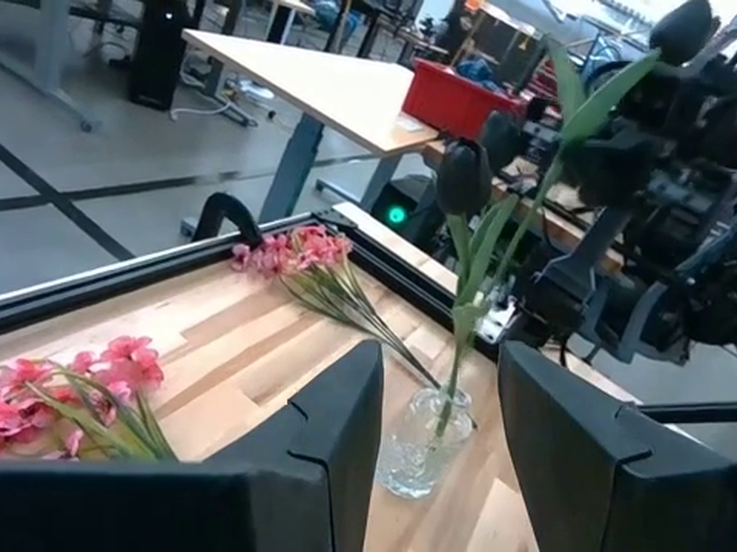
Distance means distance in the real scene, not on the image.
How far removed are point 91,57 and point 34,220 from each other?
2149 millimetres

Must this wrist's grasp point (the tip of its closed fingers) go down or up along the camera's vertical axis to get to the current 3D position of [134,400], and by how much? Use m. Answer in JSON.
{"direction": "down", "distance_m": 0.075}

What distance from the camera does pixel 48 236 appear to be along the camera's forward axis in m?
1.940

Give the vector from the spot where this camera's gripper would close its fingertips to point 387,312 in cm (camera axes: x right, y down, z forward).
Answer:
(1.1, 3.1, 59.8)

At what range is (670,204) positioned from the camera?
0.370m

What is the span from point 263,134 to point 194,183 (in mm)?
1204

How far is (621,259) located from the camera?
6.191 ft

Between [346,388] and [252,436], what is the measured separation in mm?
18

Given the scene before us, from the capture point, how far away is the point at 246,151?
3.430 meters

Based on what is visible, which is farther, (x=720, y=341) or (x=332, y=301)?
(x=720, y=341)

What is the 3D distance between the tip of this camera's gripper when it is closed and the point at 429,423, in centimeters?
35.5

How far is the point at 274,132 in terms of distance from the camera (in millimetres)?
3941

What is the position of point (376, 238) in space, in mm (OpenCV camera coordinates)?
(17, -67, 886)

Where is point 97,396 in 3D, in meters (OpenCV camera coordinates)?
(-0.199, 0.089, 0.378)

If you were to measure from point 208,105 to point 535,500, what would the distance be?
405.8cm

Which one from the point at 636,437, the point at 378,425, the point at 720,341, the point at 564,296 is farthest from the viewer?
the point at 720,341

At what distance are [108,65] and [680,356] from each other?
13.051ft

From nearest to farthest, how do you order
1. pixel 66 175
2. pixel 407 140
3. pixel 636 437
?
1. pixel 636 437
2. pixel 407 140
3. pixel 66 175

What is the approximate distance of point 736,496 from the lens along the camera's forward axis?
0.040 metres

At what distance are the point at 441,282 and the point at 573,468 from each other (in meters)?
0.784

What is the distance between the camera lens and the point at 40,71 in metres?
2.810

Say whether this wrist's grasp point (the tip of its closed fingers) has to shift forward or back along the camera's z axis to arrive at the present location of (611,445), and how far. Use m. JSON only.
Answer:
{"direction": "back", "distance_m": 0.048}

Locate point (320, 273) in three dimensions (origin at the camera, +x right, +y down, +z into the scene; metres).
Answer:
(-0.063, -0.003, 0.672)

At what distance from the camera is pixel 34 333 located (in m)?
0.438

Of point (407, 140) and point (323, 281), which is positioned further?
point (407, 140)

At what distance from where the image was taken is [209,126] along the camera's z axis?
11.472 ft

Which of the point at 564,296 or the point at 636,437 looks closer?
the point at 636,437
